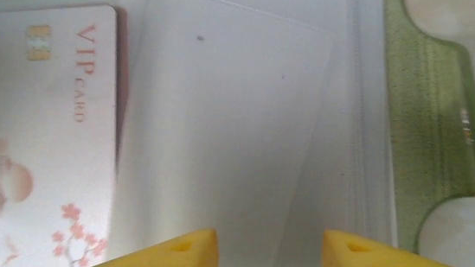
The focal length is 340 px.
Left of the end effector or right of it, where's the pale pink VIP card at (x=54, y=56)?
left
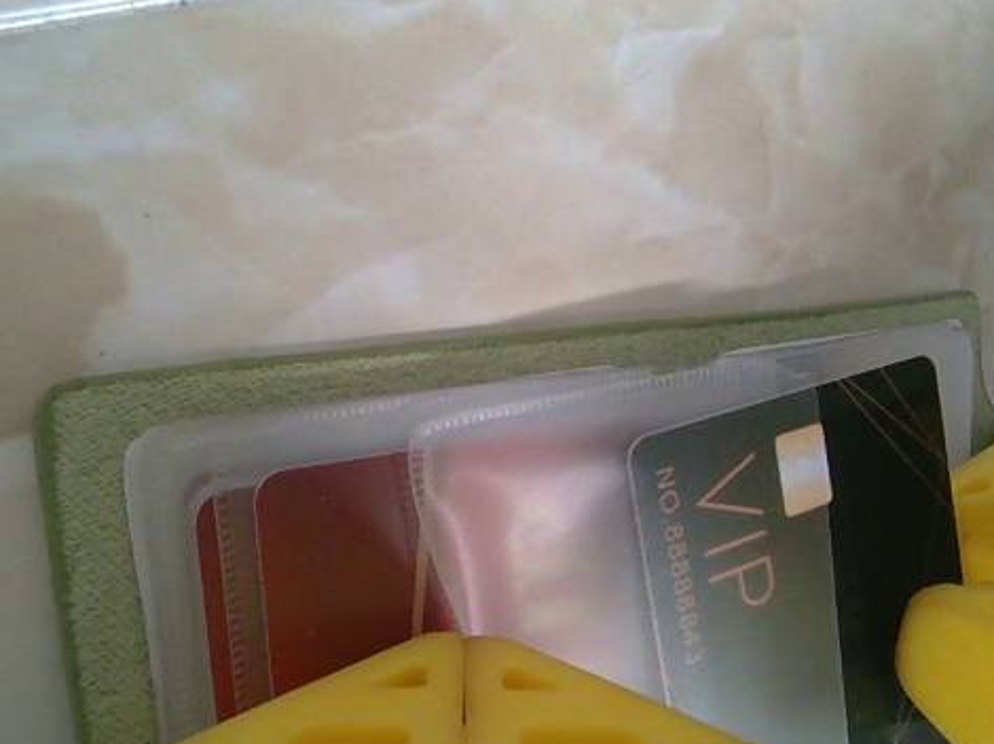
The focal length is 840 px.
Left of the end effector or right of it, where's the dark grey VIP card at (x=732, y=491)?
right
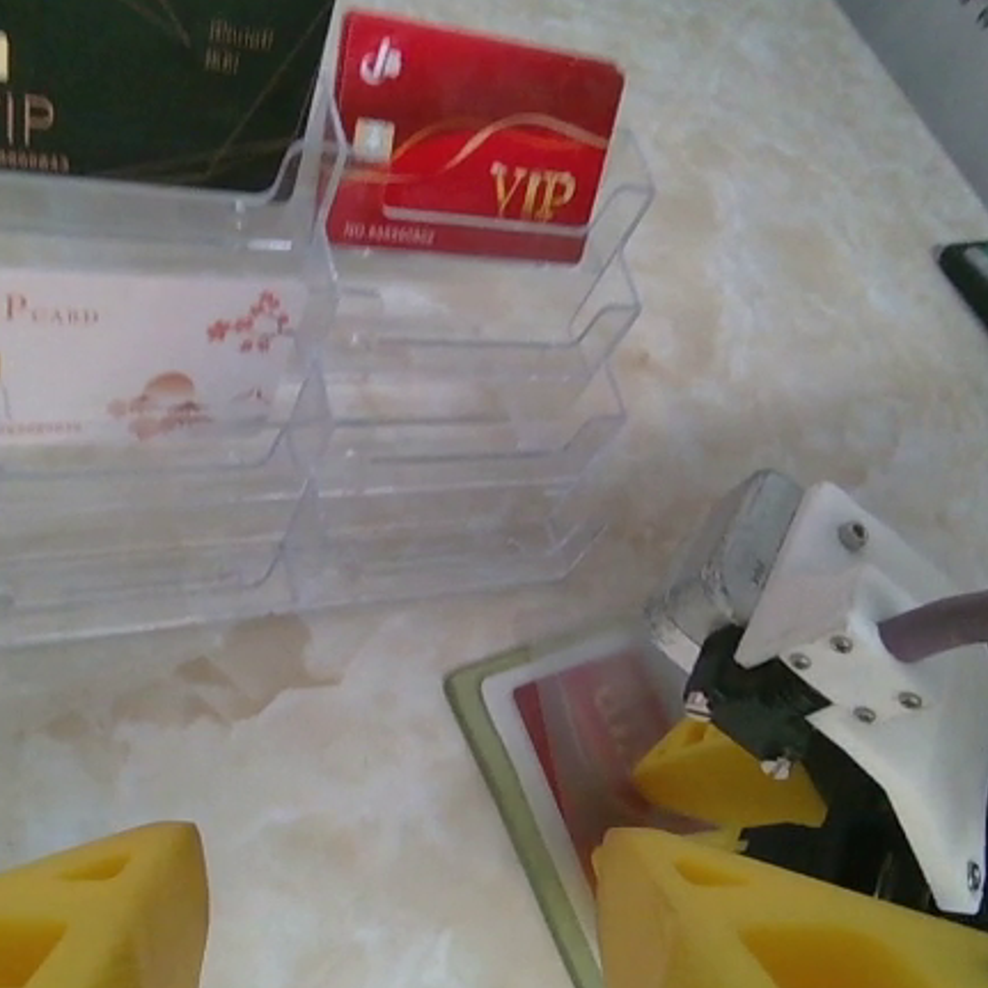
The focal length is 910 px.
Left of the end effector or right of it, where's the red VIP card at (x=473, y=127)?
right
